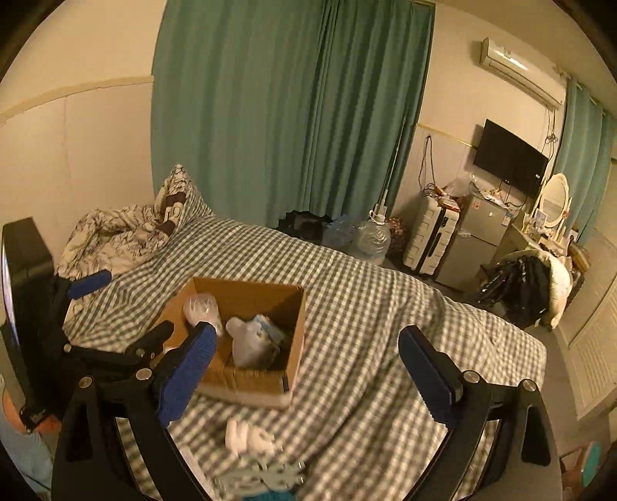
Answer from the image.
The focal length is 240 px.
Between pixel 386,136 and pixel 382,200, the more distant from the lens is pixel 382,200.
In the real scene, pixel 346,436 and pixel 382,200 are separated by 2.1 meters, point to point.
Pixel 499,360 sits 0.4 meters from the camera.
